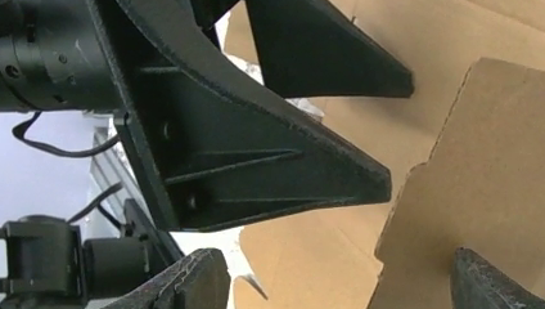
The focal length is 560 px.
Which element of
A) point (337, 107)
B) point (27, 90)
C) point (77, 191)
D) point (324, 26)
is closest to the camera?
point (27, 90)

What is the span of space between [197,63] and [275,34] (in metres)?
0.104

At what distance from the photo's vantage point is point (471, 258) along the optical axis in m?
0.124

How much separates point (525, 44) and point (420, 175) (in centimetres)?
11.9

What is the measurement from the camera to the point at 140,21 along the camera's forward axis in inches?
6.65

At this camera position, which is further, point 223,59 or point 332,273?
point 332,273

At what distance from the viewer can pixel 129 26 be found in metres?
0.181

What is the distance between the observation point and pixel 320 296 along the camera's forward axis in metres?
0.339

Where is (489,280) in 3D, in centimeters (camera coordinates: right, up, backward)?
(4.4, -2.5, -10.7)

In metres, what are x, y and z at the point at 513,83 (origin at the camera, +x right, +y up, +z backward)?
(0.056, 0.017, -0.123)

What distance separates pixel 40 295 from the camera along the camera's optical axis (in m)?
0.523

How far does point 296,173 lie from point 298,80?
0.315 ft

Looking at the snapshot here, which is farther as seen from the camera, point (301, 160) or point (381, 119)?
point (381, 119)

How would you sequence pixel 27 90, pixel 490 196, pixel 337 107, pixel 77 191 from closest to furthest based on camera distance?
pixel 490 196, pixel 27 90, pixel 337 107, pixel 77 191

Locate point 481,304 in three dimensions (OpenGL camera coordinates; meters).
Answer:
(0.041, -0.029, -0.103)

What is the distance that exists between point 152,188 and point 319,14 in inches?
4.62

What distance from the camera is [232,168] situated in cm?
20.2

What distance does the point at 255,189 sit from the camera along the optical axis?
0.209 metres

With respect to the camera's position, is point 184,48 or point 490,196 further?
point 184,48

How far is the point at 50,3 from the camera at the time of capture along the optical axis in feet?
0.749

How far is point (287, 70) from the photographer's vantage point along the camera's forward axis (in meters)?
0.284

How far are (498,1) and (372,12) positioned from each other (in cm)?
8.6

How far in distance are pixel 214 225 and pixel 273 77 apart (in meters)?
0.104
